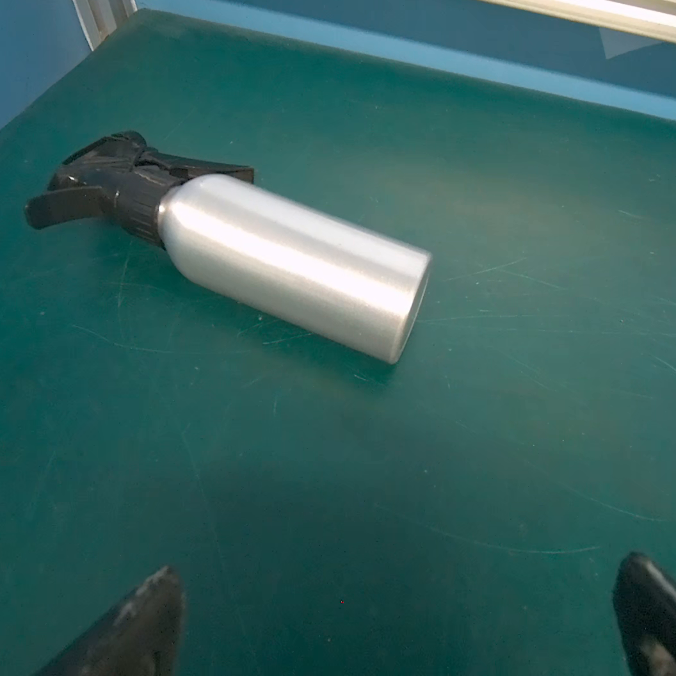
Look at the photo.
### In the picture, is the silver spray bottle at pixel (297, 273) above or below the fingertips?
above

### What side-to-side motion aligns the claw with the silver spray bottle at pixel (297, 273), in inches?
1.4 left

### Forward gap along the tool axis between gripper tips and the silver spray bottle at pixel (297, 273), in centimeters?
9.0

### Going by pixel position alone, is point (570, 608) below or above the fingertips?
below

